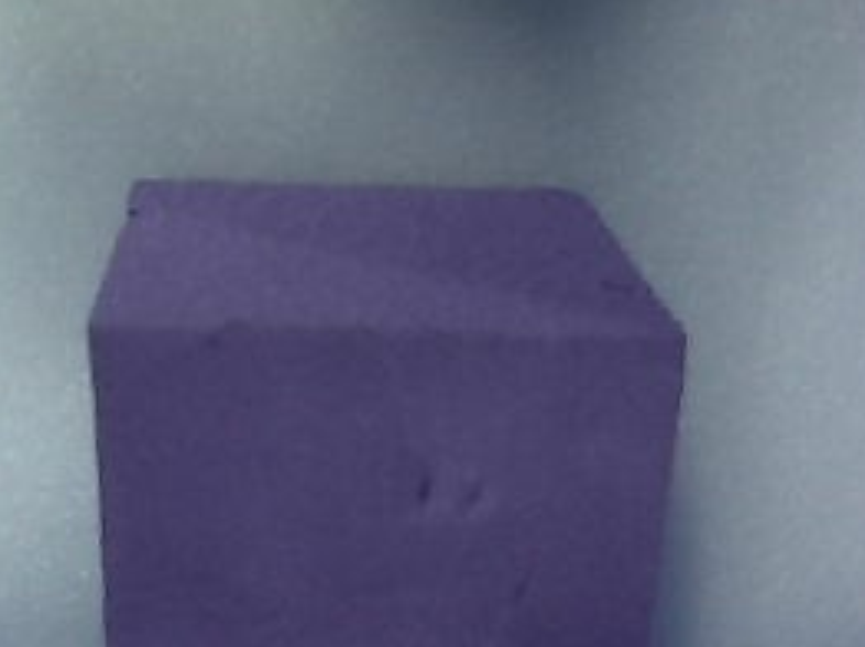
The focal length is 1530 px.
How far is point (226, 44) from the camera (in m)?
0.201
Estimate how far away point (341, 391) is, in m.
0.151
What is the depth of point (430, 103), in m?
0.203
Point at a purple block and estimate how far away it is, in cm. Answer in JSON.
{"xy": [391, 407], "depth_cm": 15.2}
